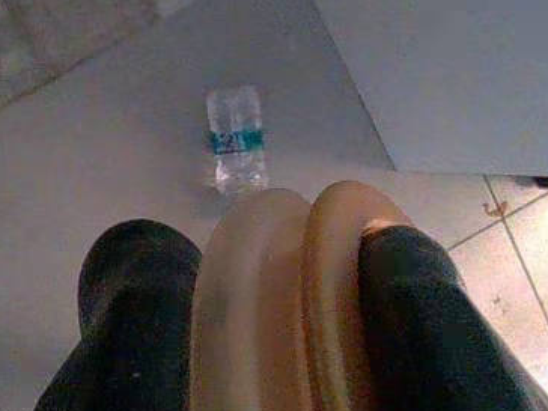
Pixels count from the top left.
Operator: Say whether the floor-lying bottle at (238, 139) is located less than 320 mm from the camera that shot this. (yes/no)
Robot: No
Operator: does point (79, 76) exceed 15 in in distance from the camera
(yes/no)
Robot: Yes
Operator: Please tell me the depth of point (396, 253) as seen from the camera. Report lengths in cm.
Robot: Around 7.9 cm
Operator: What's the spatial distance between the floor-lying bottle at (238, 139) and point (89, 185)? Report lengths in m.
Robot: Around 0.165 m
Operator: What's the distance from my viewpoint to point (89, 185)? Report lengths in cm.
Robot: Around 63.7 cm
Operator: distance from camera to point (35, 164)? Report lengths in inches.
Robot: Around 24.7 in
